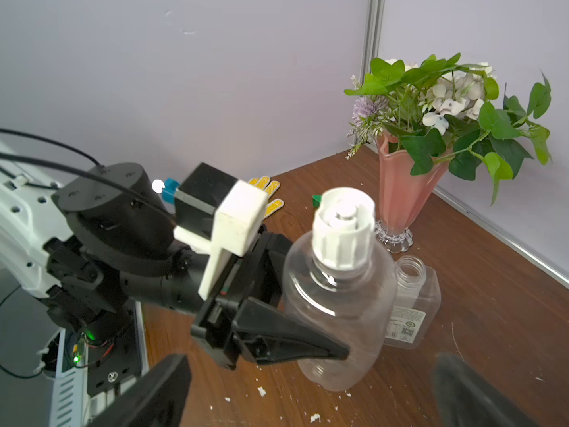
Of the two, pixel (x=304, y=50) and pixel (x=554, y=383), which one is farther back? Pixel (x=304, y=50) lies farther out.
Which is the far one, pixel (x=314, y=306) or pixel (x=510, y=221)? Pixel (x=510, y=221) is more distant.
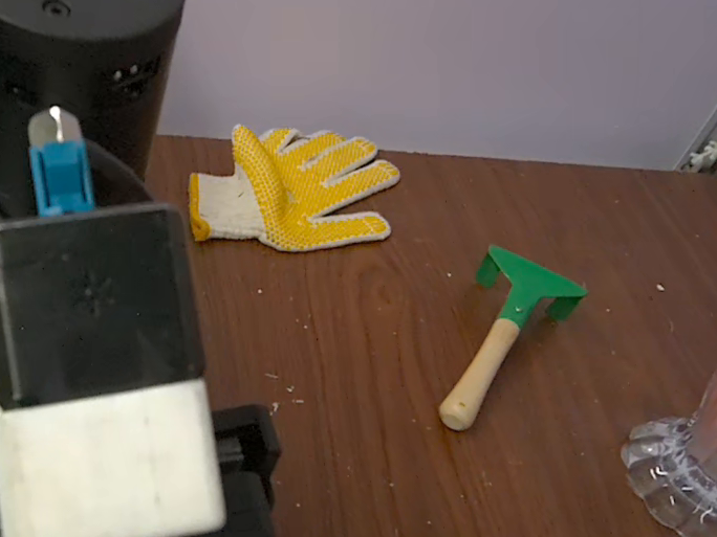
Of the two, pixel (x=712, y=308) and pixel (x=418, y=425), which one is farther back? Pixel (x=712, y=308) lies farther out.
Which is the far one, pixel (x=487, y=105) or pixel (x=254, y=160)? Pixel (x=487, y=105) is more distant.
